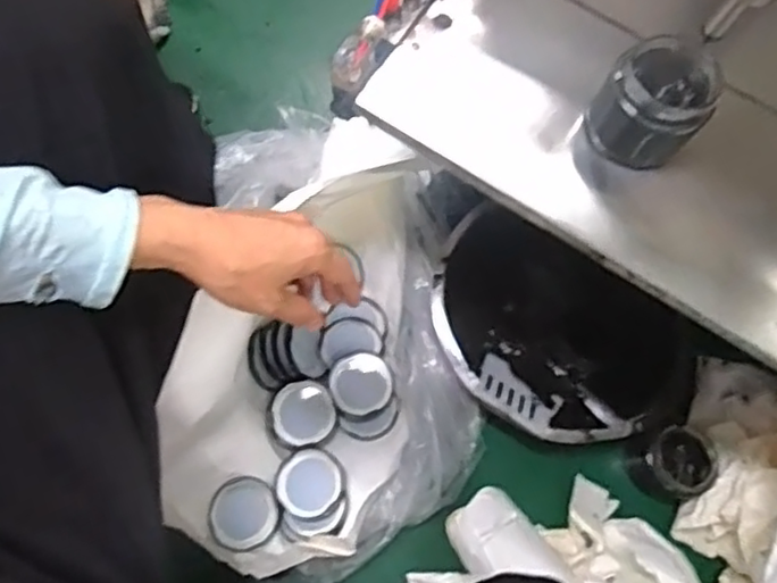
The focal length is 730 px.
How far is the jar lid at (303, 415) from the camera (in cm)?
72.9
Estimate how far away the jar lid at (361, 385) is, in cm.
74.3
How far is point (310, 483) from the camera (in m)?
0.693
